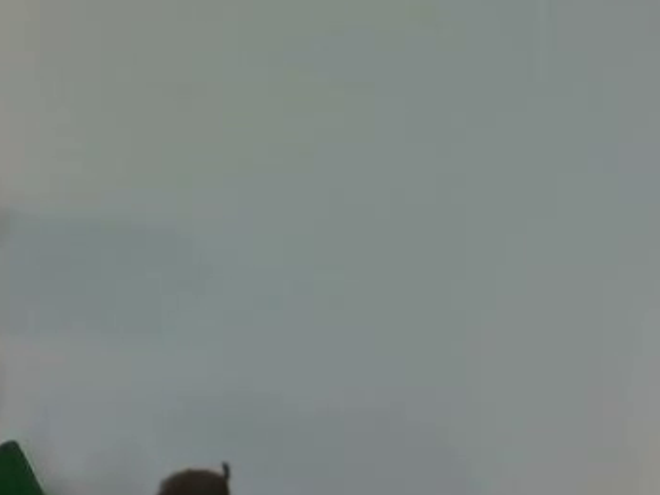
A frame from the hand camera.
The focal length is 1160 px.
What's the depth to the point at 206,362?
19.8 inches
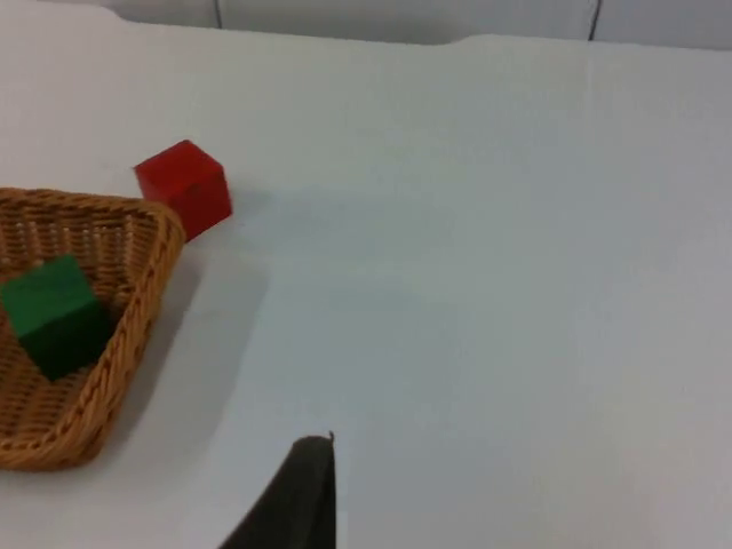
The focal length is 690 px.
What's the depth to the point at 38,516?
16.0 inches
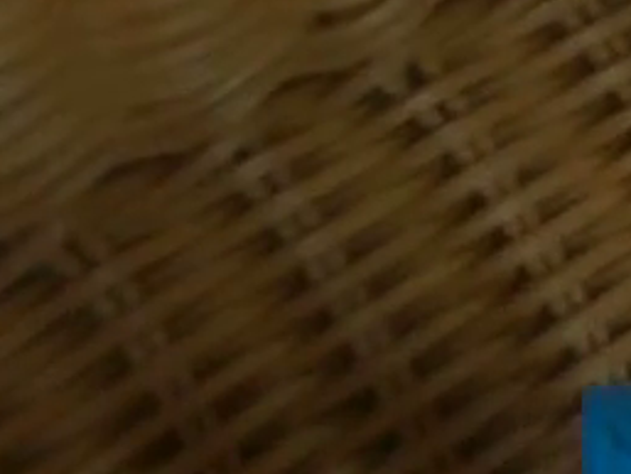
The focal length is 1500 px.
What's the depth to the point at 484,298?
7.3 inches
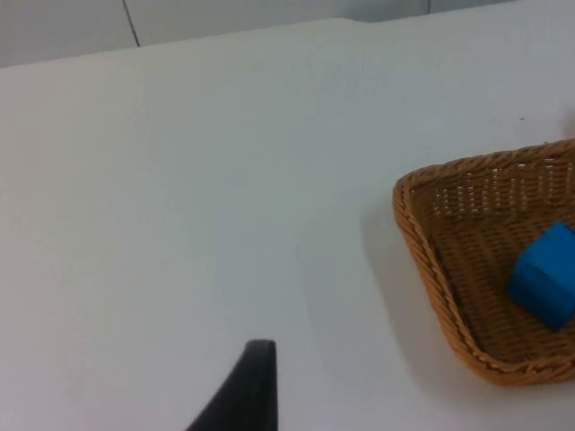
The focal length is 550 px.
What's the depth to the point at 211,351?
17.3 inches
